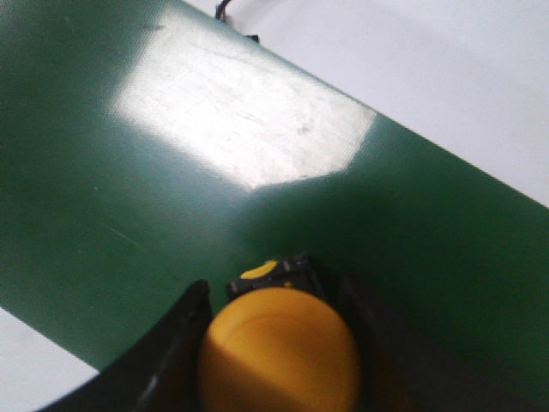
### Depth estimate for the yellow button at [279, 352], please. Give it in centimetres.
9 cm

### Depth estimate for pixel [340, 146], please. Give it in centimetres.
17 cm

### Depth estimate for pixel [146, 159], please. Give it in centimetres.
17 cm

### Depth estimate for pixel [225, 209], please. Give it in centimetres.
17 cm

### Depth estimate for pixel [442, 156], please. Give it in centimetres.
16 cm

